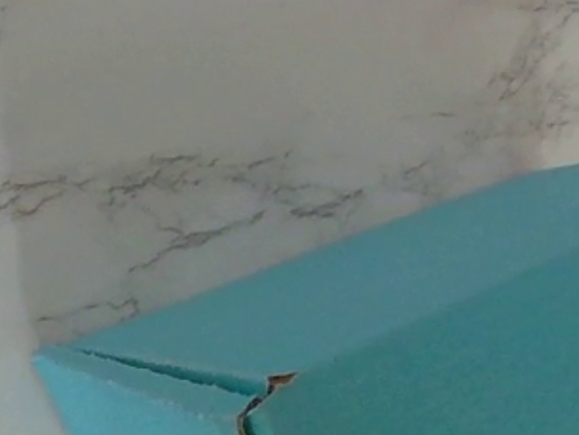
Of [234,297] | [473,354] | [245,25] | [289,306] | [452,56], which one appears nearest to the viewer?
[473,354]

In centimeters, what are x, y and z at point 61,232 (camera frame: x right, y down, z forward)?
(-6.2, 0.5, 21.6)

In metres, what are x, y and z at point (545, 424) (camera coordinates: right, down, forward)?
(0.042, 0.034, 0.115)

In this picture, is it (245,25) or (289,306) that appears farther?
(245,25)

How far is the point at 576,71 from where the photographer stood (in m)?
0.326

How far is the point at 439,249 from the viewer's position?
0.562 feet

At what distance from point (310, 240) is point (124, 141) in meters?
0.067

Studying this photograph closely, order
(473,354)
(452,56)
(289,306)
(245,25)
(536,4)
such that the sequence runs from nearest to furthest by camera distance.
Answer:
(473,354)
(289,306)
(245,25)
(452,56)
(536,4)

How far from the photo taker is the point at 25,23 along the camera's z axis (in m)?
0.219

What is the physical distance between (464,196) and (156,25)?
125mm

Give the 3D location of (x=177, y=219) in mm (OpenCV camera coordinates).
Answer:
(-33, 1, 231)

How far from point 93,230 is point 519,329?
0.138 metres

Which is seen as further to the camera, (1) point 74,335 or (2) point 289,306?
(1) point 74,335

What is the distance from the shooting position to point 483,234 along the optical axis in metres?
0.174

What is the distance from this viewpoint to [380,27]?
10.88 inches

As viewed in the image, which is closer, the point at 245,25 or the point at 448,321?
the point at 448,321

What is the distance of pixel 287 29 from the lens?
10.16 inches

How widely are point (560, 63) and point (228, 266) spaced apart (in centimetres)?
18.2

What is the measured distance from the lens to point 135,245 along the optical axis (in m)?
0.225

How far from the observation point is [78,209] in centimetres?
21.8

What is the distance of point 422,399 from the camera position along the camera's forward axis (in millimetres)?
108

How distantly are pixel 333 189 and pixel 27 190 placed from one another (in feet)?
0.318

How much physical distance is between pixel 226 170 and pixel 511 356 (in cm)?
14.1
